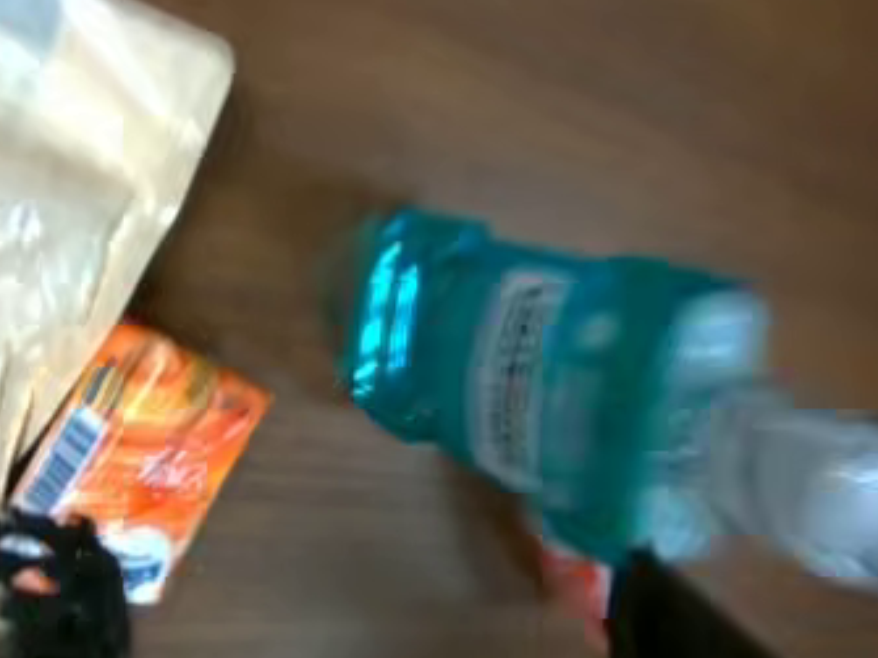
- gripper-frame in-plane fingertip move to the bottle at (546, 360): Right 4.0 centimeters, down 3.0 centimeters
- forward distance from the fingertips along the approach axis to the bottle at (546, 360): 10.3 centimeters
